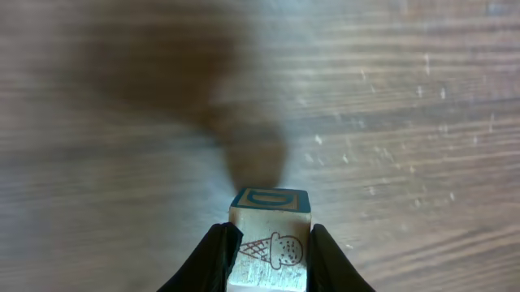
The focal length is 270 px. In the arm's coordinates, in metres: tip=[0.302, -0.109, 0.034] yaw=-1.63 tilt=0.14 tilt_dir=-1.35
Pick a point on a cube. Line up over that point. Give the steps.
Cube: pixel (270, 238)
Spot straight below the gripper: (258, 239)
Offset right in the picture: about 0.004 m
Offset up in the picture: about 0.002 m
Picture right, in the arm's axes = (cos(yaw), sin(yaw)) = (cos(-1.63), sin(-1.63)) = (-0.059, -0.998)
Picture up, in the arm's axes = (-sin(yaw), cos(yaw)) = (0.998, -0.059)
Move = offset right * picture right + offset up * picture up = 0.004 * (-0.059, -0.998) + 0.002 * (0.998, -0.059) = (0.002, -0.004) m
Target = tip + move = (0.302, -0.109) + (0.002, -0.004) = (0.304, -0.113) m
Distance to move = sqrt(0.002^2 + (-0.004)^2) = 0.004 m
Lined up already (within 0.02 m)? 0.004 < 0.02, so yes
